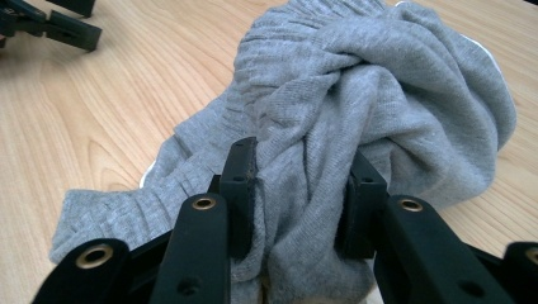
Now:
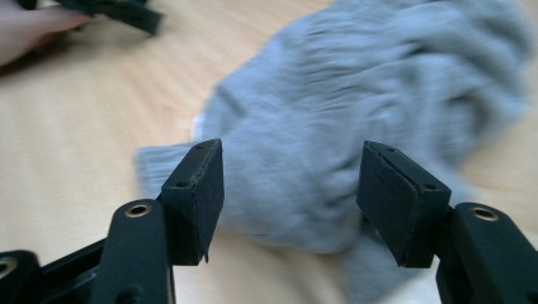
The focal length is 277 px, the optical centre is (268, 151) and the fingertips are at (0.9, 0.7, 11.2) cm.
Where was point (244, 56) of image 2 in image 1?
[180, 81]
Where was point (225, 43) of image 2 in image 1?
[164, 64]
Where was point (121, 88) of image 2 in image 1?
[42, 114]
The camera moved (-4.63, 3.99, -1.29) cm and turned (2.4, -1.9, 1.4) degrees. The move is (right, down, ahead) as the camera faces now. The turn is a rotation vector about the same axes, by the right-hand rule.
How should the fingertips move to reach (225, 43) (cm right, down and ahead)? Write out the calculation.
In image 1: (164, 64)
Lens distortion: small
With the camera's turn undone = (164, 64) rotated by (-2.4, 1.9, -1.4) degrees = (174, 80)
Disparity in x = 174 - 225 = -51 px
Pixels from centre = 174 - 268 = -94 px
Depth = (focal length * move right - pixels from centre * move ahead) / disparity = (277 * (-4.63) - (-94) * (-1.29)) / (-51) = (-1282.51 - 121.26) / (-51) = -1403.77 / (-51) = 27.5 cm
Right of the camera = (x - centre x) * depth / focal length = (225 - 268) * 27.5 / 277 = -4.3 cm
Down from the camera = (y - centre y) * depth / focal length = (43 - 151) * 27.5 / 277 = -10.7 cm
From the fingertips = (right, down, depth) - fingertips = (-4.3, -10.7, 27.5) - (0.9, 0.7, 11.2) = (-5.2, -11.4, 16.3) cm
Would the fingertips close on that exact spot? no
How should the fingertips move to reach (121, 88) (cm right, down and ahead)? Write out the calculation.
In image 1: (42, 114)
Lens distortion: small
With the camera's turn undone = (42, 114) rotated by (-2.4, 1.9, -1.4) degrees = (57, 132)
Disparity in x = 57 - 121 = -64 px
Pixels from centre = 57 - 268 = -211 px
Depth = (focal length * move right - pixels from centre * move ahead) / disparity = (277 * (-4.63) - (-211) * (-1.29)) / (-64) = (-1282.51 - 272.19) / (-64) = -1554.7 / (-64) = 24.3 cm
Right of the camera ≈ -13.1 cm
Down from the camera ≈ -5.6 cm
From the fingertips = (right, down, depth) - fingertips = (-13.1, -5.6, 24.3) - (0.9, 0.7, 11.2) = (-14.0, -6.3, 13.1) cm
Would the fingertips close on that exact spot? no
